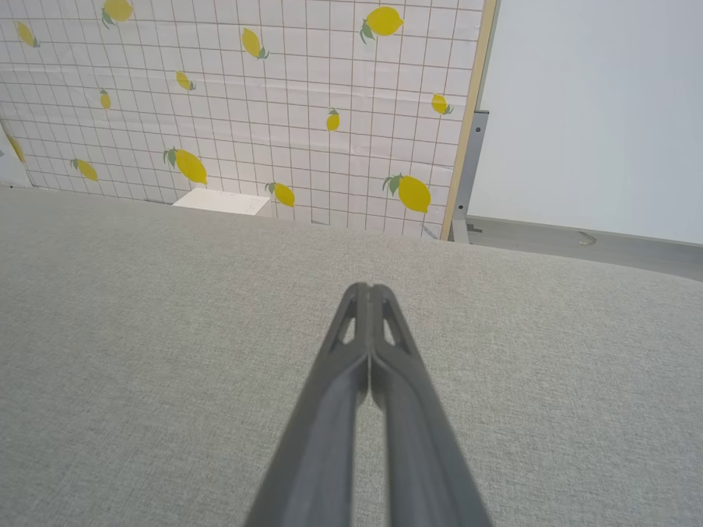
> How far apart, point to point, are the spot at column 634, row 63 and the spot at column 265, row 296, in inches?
40.4 inches
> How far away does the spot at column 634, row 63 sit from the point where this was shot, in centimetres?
85.7 centimetres
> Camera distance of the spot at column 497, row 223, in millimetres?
1160 millimetres
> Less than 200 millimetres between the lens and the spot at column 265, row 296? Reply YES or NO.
NO
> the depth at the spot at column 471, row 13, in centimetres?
71.7 centimetres
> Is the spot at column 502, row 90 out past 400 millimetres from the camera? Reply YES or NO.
YES
